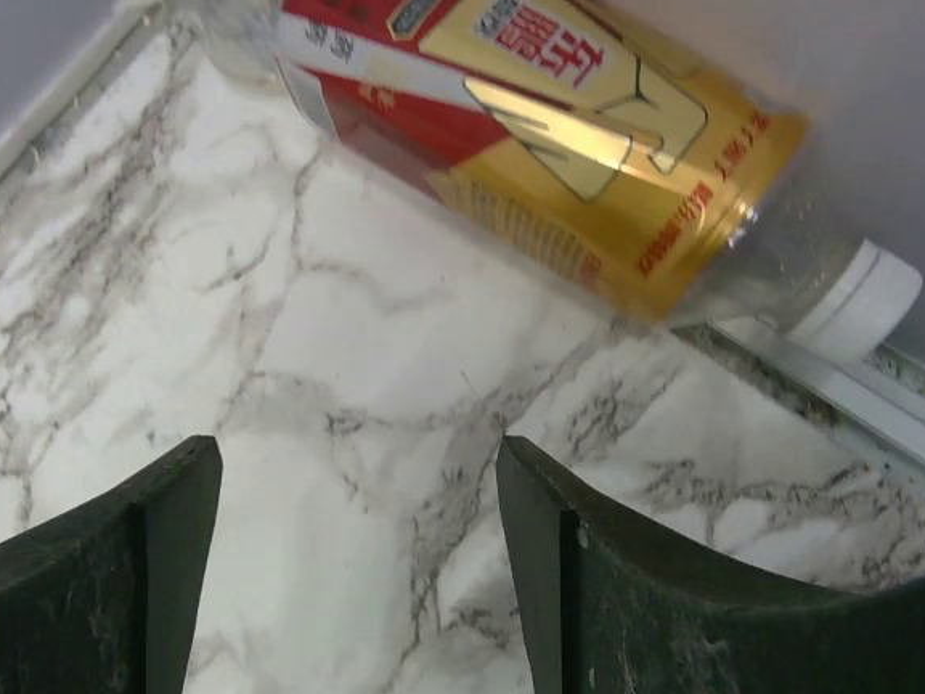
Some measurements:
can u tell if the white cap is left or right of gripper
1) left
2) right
2) right
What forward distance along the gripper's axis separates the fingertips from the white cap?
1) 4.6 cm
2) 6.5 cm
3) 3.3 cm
3) 3.3 cm
